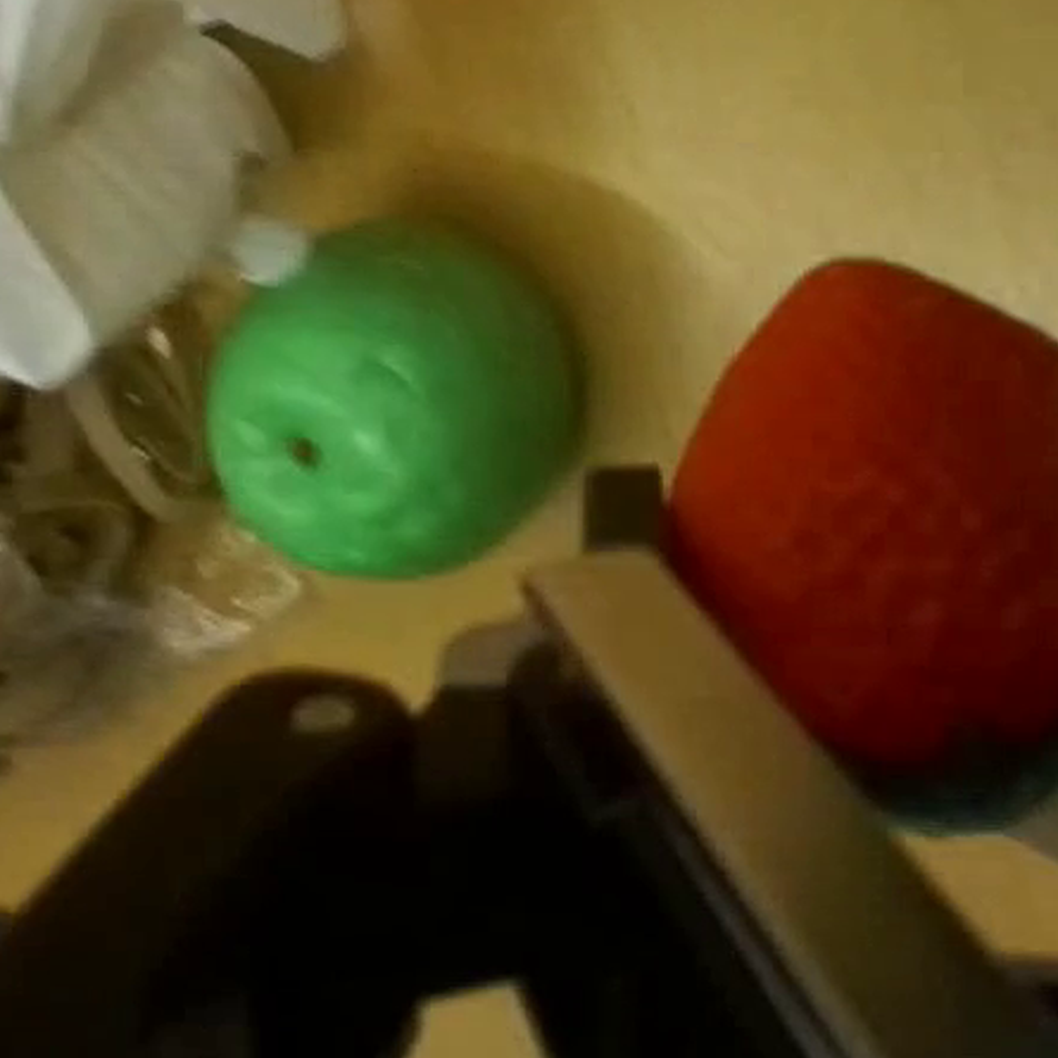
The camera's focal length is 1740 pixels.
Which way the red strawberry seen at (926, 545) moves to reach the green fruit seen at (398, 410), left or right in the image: left.
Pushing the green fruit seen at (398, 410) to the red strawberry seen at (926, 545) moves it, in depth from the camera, closer
